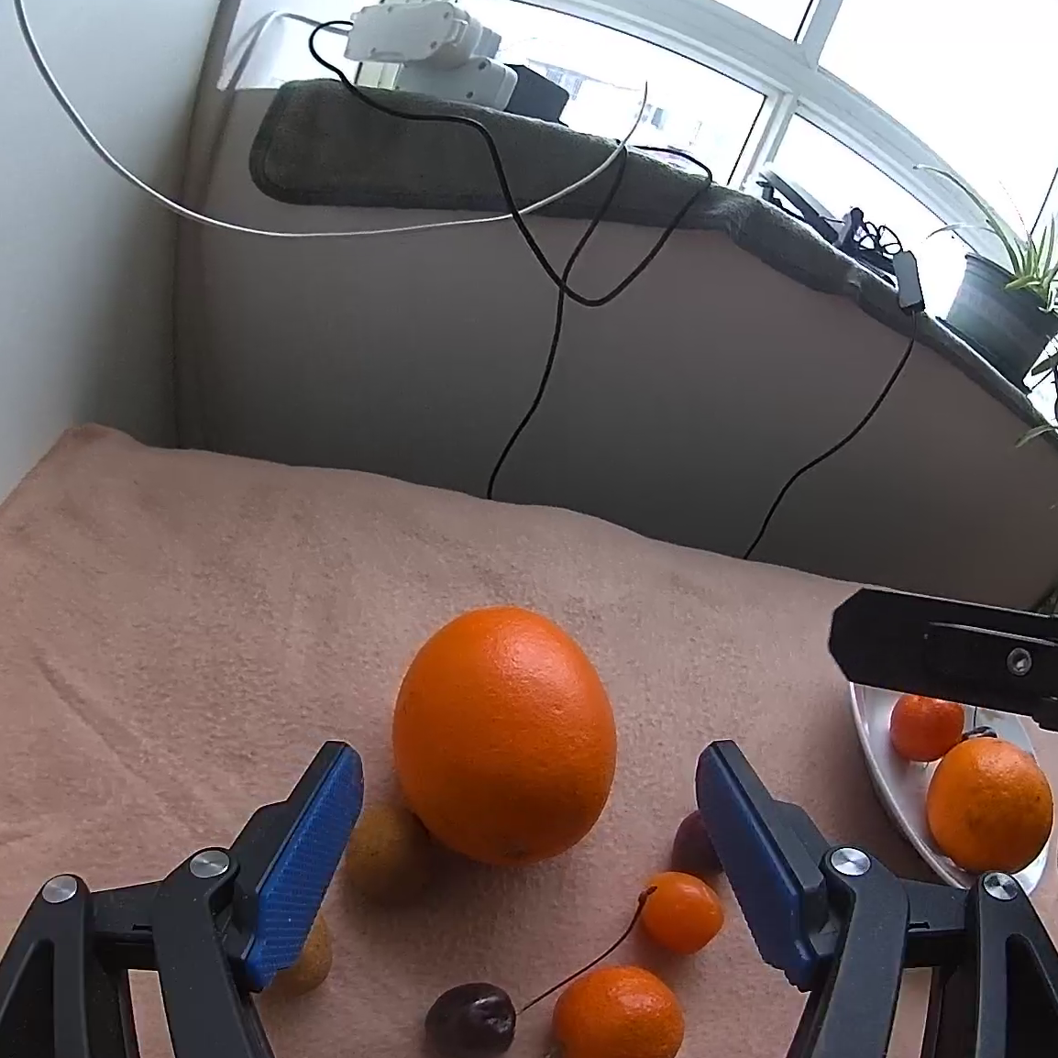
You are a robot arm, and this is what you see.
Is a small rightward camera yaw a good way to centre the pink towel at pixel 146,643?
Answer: no
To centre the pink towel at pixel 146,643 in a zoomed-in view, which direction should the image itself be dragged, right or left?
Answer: right
